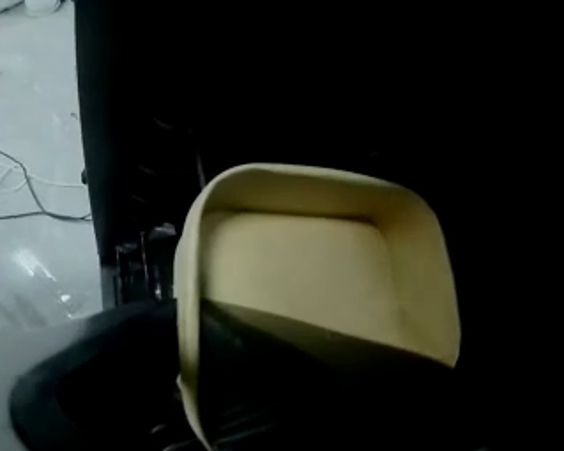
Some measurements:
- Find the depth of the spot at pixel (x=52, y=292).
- 518 mm from the camera.
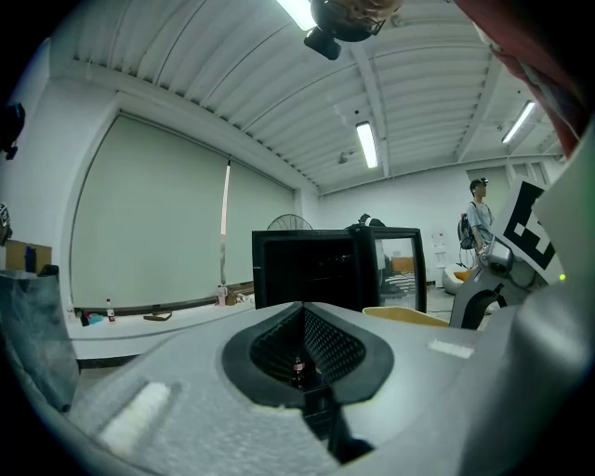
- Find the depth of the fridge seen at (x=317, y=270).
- 484 mm from the camera.
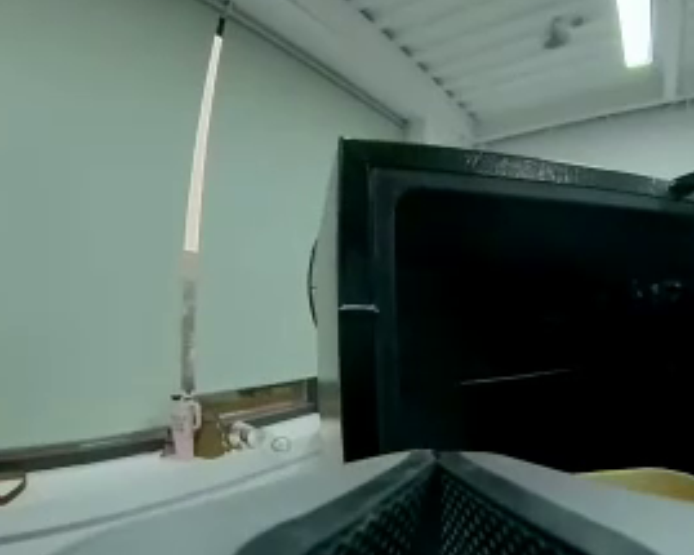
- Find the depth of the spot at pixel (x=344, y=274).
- 221 mm from the camera.
